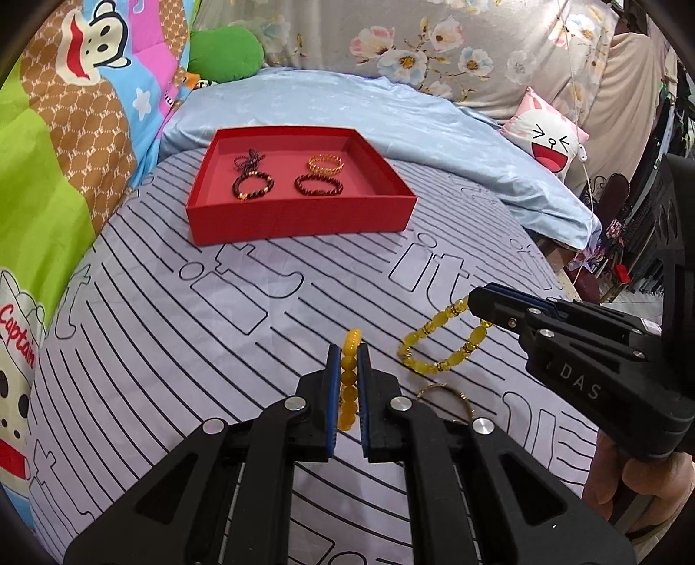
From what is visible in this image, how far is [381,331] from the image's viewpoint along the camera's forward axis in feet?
0.74

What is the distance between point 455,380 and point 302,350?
0.430 feet

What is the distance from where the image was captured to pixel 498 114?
974 millimetres

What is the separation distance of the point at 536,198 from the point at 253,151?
0.66 m

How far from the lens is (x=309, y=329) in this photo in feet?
0.70

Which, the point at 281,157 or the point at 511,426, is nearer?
the point at 511,426

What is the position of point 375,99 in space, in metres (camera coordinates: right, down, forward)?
(0.091, -0.597, 0.722)

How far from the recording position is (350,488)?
13.8 cm

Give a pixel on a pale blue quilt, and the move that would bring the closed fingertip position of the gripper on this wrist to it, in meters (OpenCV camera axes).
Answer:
(326, 100), offset (-0.055, -0.518, 0.459)

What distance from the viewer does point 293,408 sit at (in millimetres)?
77

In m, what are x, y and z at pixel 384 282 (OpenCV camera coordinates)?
(0.036, 0.000, 0.259)

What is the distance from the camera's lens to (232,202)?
0.22m

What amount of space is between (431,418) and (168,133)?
569 mm

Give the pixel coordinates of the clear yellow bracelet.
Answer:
(439, 343)

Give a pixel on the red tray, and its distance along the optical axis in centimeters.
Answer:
(300, 224), 26.5 centimeters

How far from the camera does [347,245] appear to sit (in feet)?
0.93

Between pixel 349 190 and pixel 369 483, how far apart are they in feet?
1.12

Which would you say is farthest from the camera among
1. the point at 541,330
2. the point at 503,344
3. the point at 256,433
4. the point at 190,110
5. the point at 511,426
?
the point at 190,110

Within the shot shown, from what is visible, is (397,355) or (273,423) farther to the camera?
(397,355)

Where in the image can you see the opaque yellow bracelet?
(350, 378)

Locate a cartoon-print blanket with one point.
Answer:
[74, 113]

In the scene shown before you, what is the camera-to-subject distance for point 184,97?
1.605 feet
